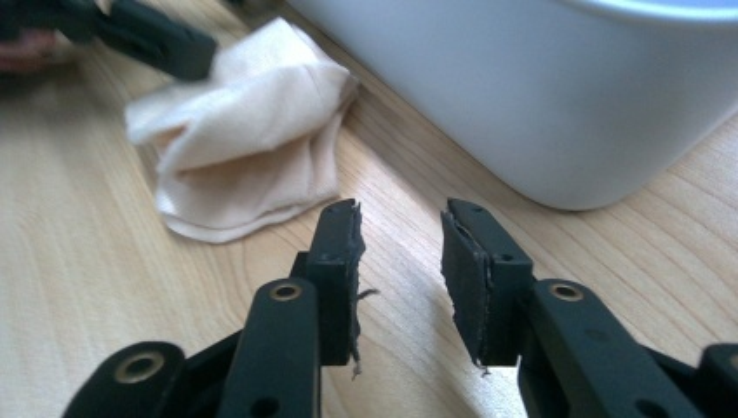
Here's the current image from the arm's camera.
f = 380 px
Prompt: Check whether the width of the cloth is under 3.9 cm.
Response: No

